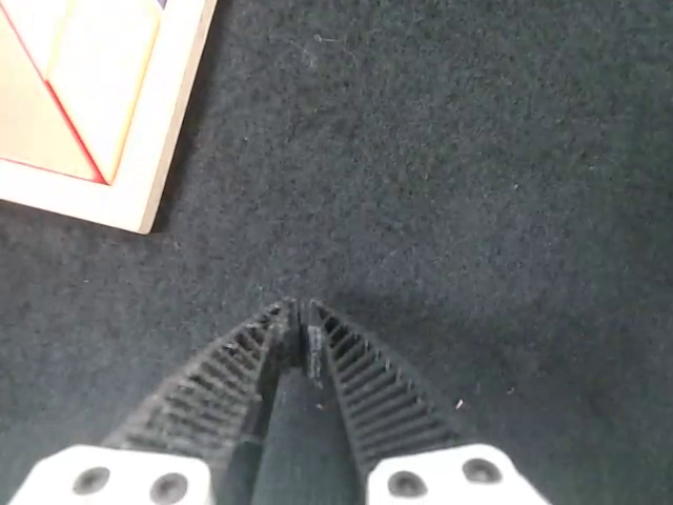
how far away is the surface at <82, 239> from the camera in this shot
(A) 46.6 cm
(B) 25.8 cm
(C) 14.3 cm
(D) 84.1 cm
(C)
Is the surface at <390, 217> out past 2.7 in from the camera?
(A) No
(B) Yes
(B)
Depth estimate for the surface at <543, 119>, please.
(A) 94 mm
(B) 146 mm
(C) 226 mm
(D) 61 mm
(B)
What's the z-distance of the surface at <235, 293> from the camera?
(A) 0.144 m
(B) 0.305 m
(A)
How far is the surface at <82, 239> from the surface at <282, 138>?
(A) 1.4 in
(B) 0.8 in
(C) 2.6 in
(C)
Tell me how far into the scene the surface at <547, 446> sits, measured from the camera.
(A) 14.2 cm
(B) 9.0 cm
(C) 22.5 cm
(A)
